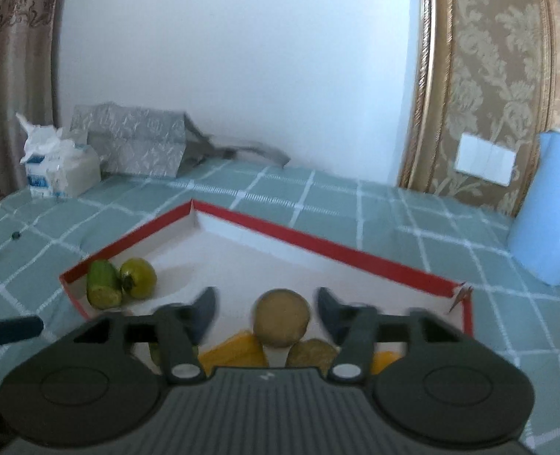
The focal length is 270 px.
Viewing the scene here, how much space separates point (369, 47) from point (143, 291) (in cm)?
67.4

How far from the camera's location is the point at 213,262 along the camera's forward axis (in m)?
0.27

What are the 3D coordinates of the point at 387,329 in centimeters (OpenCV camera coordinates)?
(3.5, 3.3, 8.0)

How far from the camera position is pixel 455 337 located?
6.5 centimetres

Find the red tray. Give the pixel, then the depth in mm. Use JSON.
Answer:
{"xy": [311, 245], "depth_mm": 273}

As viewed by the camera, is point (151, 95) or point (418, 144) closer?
point (418, 144)

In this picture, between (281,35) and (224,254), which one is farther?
(281,35)

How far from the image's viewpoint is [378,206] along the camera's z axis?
17.19 inches

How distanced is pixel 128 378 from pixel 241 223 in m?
0.26

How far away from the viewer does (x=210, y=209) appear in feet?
1.04

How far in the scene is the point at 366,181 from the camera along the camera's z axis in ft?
1.75

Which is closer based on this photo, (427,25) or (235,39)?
(427,25)

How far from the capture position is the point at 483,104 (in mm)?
448

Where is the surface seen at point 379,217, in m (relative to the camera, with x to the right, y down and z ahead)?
(0.152, -0.015, 0.402)

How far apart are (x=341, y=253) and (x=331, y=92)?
50.2 cm

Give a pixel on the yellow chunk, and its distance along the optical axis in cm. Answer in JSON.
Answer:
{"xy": [237, 351], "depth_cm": 15.7}

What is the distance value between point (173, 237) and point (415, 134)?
1.687ft

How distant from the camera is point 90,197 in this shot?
377 millimetres

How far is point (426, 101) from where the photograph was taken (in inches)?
18.85
